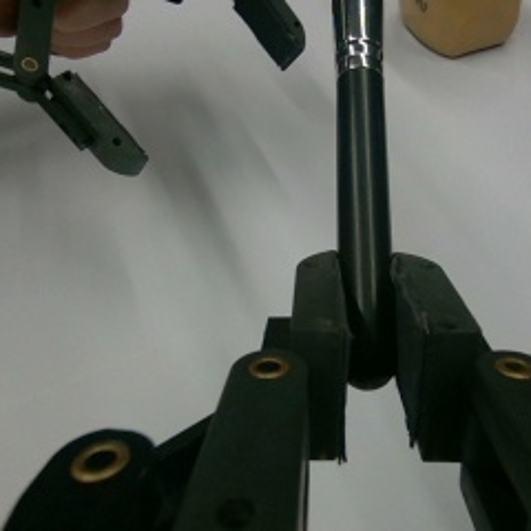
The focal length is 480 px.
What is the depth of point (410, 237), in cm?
22.7
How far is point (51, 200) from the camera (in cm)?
25.4
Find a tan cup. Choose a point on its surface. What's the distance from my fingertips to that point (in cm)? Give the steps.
Where the fingertips would meet: at (362, 293), depth: about 11.2 cm
Tan cup: at (461, 27), depth: about 29.5 cm
Ahead = object depth - fingertip depth = 29.5 - 11.2 = 18.3 cm
Right of the fingertips: about 7.6 cm
Down from the fingertips: about -15.3 cm
Distance = sqrt(ahead^2 + right^2 + down^2) = sqrt(18.3^2 + 7.6^2 + (-15.3)^2) = 25.0 cm
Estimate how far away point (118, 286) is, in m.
0.22
